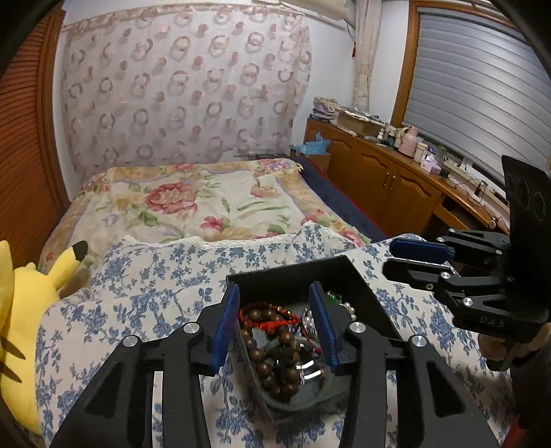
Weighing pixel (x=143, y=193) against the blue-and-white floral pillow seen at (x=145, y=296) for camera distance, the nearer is the blue-and-white floral pillow seen at (x=145, y=296).
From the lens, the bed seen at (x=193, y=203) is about 864 millimetres away.
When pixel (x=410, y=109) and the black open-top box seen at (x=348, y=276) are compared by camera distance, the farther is pixel (x=410, y=109).
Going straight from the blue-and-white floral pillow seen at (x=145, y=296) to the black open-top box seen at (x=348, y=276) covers 228 millimetres.
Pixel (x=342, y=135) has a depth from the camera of 1623 millimetres.
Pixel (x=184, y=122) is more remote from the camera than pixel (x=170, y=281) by 1029 millimetres.
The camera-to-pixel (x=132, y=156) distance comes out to 1474 millimetres.
